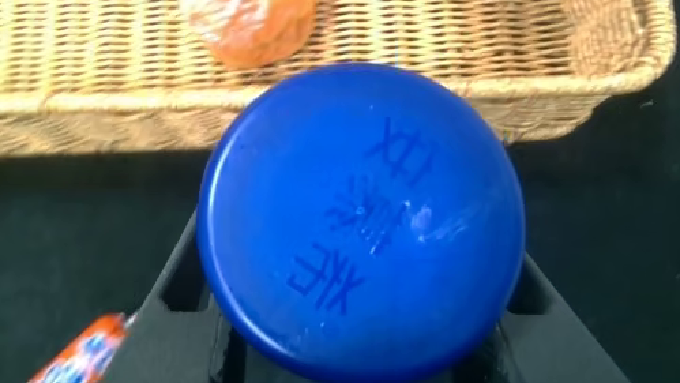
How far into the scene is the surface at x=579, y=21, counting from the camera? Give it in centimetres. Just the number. 24.8
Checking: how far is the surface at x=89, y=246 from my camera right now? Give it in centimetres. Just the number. 23.3
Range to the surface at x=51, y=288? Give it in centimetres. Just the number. 22.8
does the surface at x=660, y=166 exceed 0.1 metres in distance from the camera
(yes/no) yes
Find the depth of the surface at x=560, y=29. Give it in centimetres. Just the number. 26.3
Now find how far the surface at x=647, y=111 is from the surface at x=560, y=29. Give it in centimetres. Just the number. 6.6
